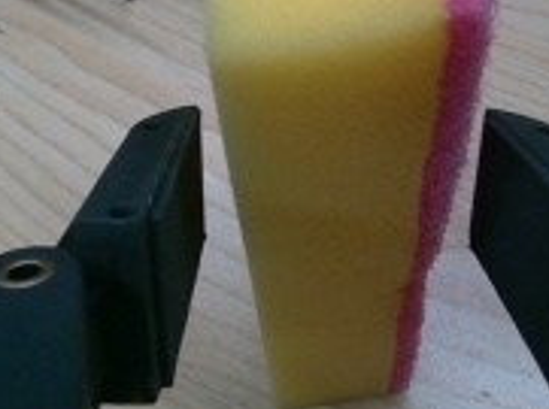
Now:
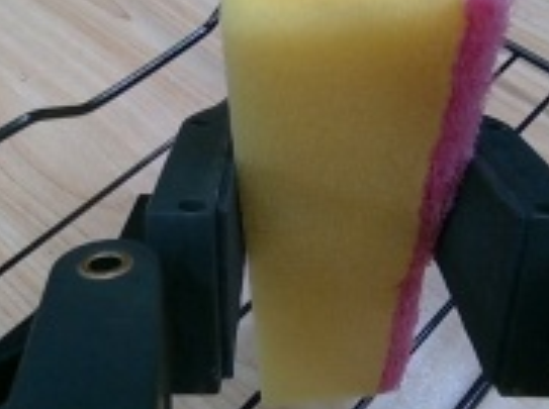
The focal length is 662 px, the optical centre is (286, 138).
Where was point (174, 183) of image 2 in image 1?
on the gripper
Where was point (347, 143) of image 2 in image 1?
moved
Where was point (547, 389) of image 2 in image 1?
on the gripper
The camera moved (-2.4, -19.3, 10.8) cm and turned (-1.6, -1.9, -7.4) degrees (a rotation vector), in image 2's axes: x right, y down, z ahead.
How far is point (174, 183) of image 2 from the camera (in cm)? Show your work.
Match in image 1: it moves with the camera, so can't triangulate
Depth ≈ 7.8 cm
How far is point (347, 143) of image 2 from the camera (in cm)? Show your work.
Match in image 1: it moved, so can't triangulate
Depth ≈ 6.9 cm
